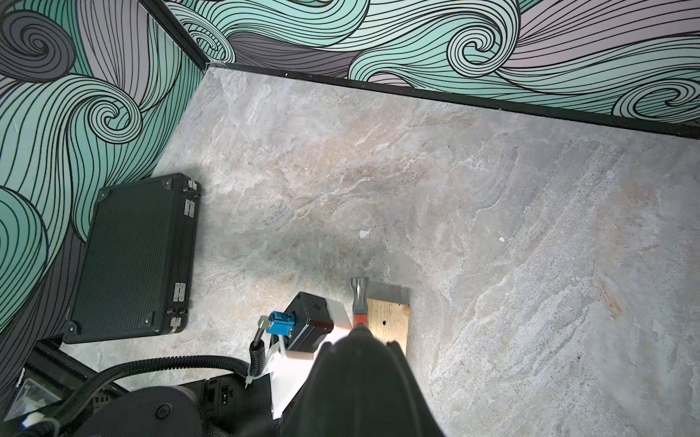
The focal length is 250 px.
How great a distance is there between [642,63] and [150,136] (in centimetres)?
103.0

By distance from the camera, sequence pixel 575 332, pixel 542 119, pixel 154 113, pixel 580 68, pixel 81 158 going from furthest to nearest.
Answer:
pixel 154 113
pixel 81 158
pixel 542 119
pixel 580 68
pixel 575 332

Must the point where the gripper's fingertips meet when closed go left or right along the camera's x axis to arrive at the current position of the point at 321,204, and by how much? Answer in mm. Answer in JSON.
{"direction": "left", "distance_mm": 72}

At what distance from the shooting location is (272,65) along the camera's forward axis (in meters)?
0.656

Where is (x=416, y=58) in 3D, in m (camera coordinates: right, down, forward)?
(0.126, -0.307, 0.511)

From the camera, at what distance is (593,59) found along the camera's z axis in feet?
1.353

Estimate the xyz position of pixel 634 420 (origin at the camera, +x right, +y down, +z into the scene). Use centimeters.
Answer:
(39.3, 27.0, 34.6)

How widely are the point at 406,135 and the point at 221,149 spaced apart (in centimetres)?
44.2

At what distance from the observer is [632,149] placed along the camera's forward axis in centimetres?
44.5

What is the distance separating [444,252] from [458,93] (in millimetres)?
340

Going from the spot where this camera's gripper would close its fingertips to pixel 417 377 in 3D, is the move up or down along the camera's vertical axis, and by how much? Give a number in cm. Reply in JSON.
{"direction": "down", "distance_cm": 19.4}

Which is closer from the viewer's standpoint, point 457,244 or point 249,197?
point 457,244

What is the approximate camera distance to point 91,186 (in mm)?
558

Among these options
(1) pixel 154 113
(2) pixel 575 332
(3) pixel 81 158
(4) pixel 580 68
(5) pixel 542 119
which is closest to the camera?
(2) pixel 575 332

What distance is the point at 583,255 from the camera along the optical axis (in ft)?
1.352

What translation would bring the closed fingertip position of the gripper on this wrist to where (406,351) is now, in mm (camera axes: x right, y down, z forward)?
(84, 161, 317)

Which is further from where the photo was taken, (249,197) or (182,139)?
(182,139)

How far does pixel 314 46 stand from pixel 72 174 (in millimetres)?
586

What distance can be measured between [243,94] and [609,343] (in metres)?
0.872

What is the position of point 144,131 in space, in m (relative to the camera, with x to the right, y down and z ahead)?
(-0.542, -0.202, 0.628)

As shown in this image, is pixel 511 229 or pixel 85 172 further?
pixel 85 172

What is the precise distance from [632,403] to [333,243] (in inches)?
19.76

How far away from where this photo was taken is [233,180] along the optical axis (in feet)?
1.857

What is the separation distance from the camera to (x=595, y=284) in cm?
39.8

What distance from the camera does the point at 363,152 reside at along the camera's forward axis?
0.534 m

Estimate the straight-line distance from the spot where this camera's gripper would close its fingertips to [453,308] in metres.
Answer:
0.377

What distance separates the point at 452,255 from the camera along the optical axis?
17.48 inches
